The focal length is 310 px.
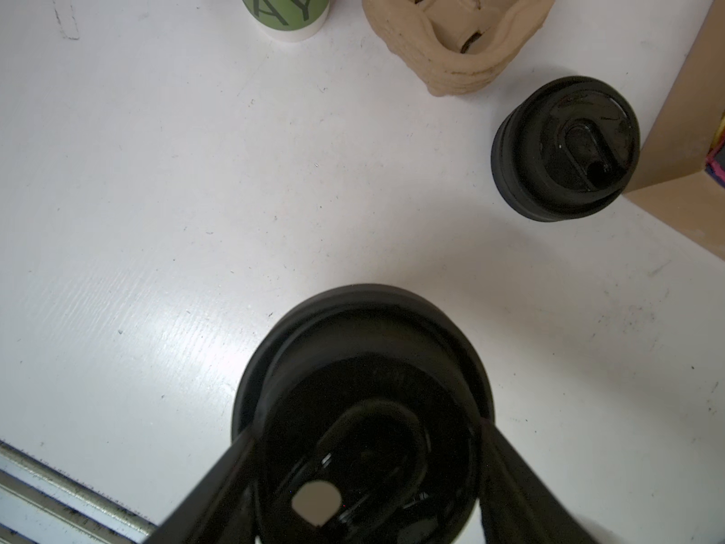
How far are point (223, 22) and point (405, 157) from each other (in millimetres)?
165

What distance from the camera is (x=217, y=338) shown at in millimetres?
226

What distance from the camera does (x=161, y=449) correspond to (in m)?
0.23

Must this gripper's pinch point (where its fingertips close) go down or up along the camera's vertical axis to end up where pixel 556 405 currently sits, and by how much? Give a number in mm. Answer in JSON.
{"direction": "down", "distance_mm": 48}

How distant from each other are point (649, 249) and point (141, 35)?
1.368 feet

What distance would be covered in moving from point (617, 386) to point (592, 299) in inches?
2.64

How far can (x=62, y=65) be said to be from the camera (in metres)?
0.22

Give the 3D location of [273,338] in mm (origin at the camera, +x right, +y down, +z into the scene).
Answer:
(-29, 20, 100)

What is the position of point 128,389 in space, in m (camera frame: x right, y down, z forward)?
(-0.167, 0.078, 0.225)

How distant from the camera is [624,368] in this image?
0.24 m

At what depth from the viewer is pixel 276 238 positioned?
22.8cm

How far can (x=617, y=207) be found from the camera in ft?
0.77

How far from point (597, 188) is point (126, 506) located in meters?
0.38

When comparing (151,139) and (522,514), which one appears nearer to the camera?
(522,514)

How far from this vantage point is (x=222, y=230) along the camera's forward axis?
0.23 meters

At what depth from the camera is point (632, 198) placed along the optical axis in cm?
23.1

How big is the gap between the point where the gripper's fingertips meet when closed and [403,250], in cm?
15.3

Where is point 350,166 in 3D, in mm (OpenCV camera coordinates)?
(-9, -75, 229)

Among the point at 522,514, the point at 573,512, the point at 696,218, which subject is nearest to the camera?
the point at 522,514

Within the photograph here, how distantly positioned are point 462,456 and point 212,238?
0.21 m

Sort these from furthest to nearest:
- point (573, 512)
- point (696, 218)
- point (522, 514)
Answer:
point (573, 512) → point (696, 218) → point (522, 514)

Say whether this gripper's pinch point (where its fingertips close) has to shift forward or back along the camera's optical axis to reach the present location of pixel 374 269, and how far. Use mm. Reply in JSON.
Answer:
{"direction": "forward", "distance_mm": 134}

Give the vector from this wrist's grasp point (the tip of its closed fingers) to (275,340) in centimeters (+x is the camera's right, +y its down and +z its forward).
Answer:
(-2.9, -2.8, 0.5)

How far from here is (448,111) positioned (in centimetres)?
23.1

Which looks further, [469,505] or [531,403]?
[531,403]

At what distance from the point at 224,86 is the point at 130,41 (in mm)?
74
